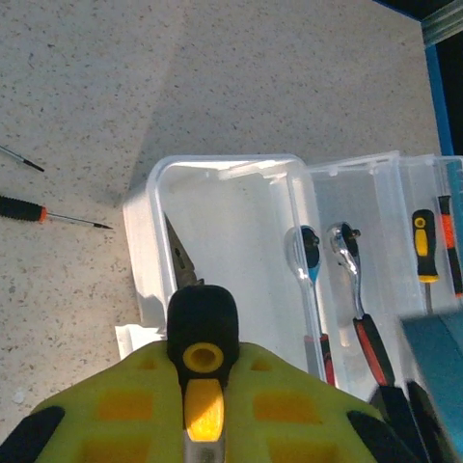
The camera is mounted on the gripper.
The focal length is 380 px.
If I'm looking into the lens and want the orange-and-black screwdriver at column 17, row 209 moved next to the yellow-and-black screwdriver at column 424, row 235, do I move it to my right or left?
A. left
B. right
A
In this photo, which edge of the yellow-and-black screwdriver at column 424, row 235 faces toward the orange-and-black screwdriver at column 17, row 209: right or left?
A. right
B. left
B
